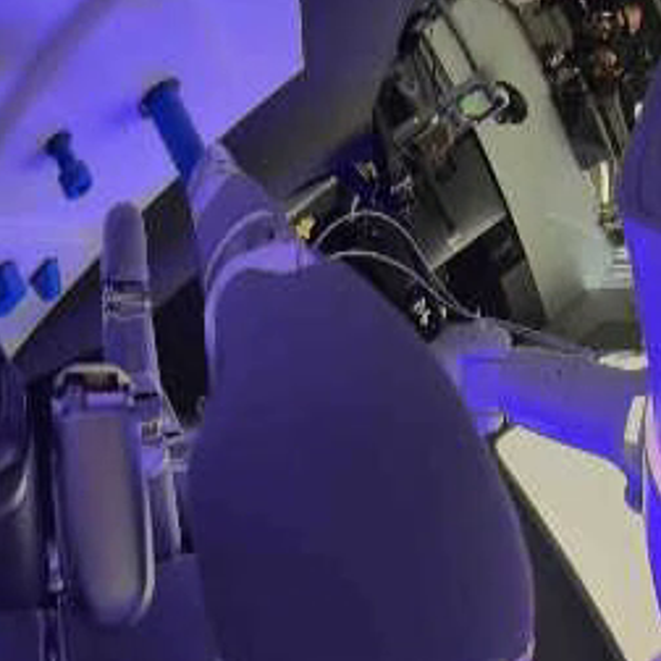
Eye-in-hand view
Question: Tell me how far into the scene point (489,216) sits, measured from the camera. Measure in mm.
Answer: Approx. 1439 millimetres

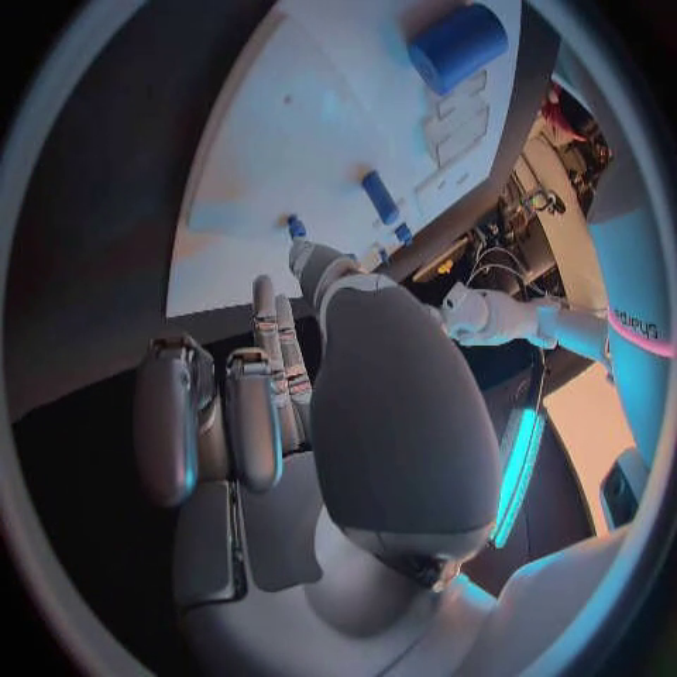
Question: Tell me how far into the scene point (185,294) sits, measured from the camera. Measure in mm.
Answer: Approx. 150 millimetres

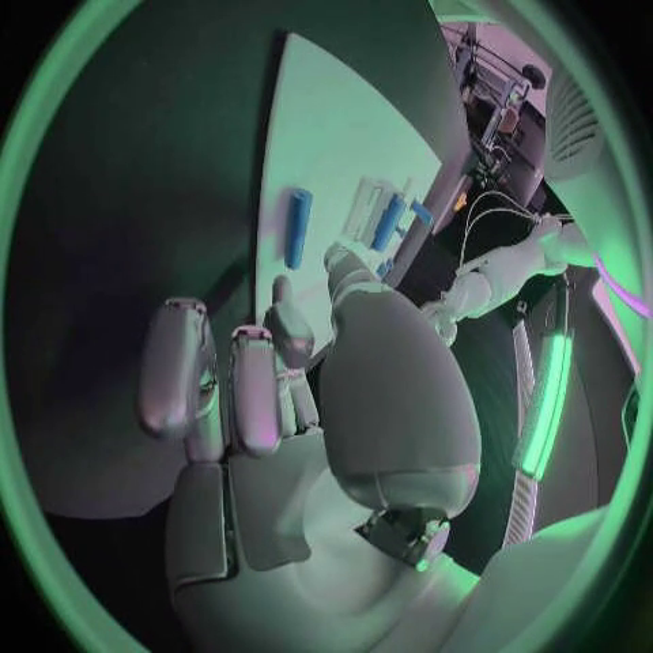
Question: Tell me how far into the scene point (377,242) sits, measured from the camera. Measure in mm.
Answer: Approx. 212 millimetres

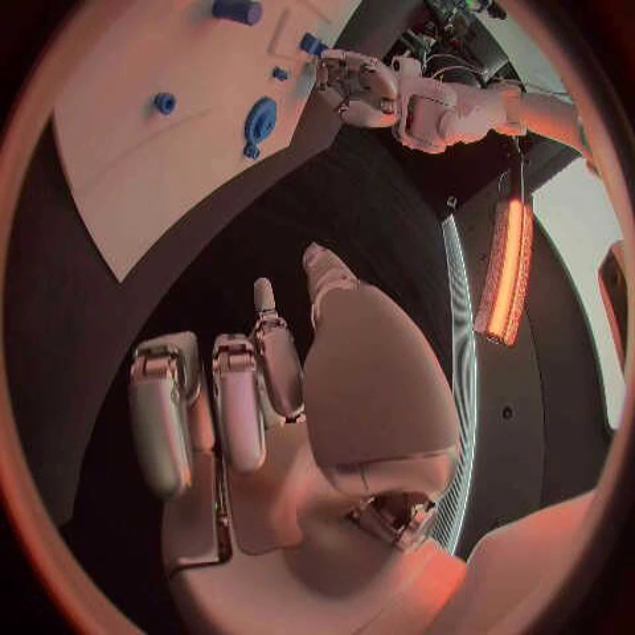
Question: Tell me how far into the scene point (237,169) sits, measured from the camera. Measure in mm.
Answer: Approx. 241 millimetres

